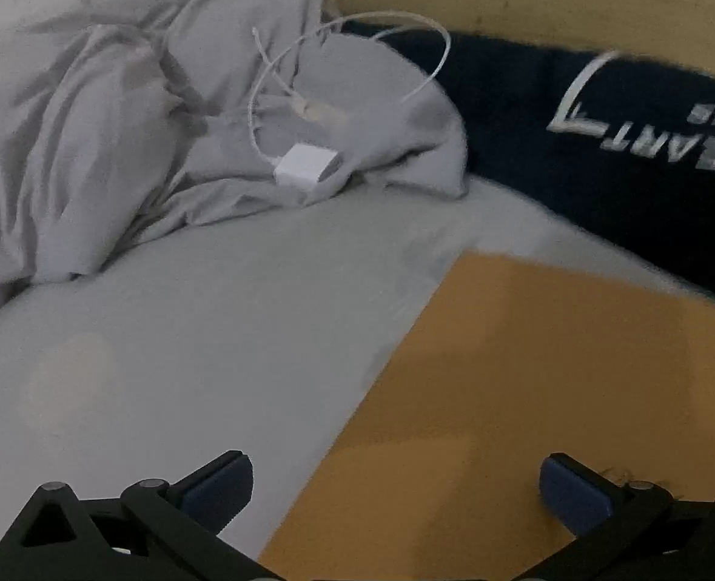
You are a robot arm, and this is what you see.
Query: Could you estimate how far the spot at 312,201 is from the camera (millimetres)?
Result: 456 millimetres
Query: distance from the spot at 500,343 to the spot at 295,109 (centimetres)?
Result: 43.5 centimetres
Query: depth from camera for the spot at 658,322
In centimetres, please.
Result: 18.7 centimetres
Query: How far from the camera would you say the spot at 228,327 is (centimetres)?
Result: 31.3 centimetres
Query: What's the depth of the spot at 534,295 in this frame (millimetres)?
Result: 214 millimetres
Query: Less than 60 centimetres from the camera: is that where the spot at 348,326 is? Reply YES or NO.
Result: YES
